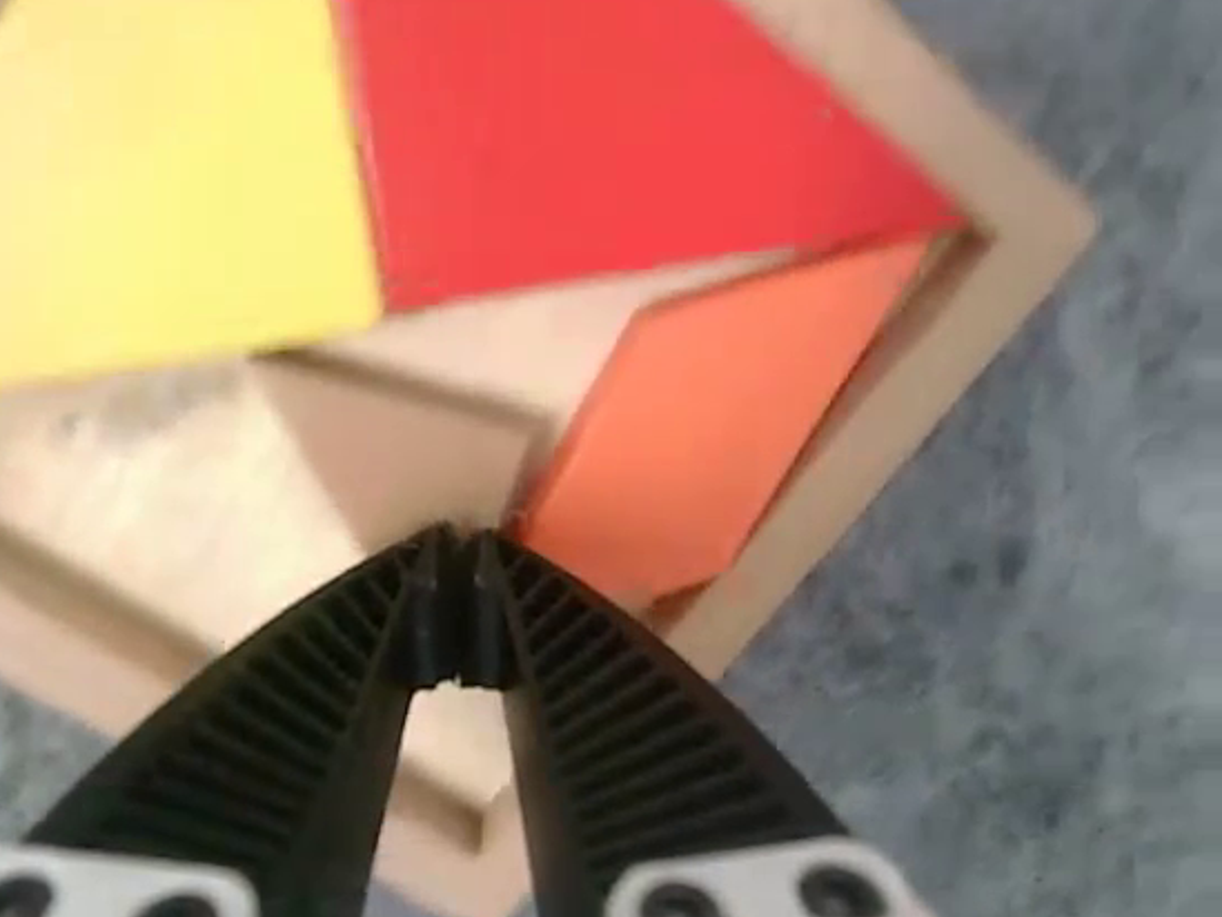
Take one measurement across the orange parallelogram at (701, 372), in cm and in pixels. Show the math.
Actual size ≈ 2.9 cm
Endpoints: (628, 324), (806, 441)
Size in the image = sqrt((806 - 628)^2 + (441 - 324)^2) = 213 px
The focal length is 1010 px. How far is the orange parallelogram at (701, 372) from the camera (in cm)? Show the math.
Depth = focal length * actual size / size in the image = 1010 * 2.9 / 213 = 13.8 cm
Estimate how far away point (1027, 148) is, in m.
0.128
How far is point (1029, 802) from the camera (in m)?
0.156
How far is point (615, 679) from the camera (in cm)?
10.0
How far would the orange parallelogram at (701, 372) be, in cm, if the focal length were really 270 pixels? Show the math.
Depth = focal length * actual size / size in the image = 270 * 2.9 / 213 = 3.7 cm
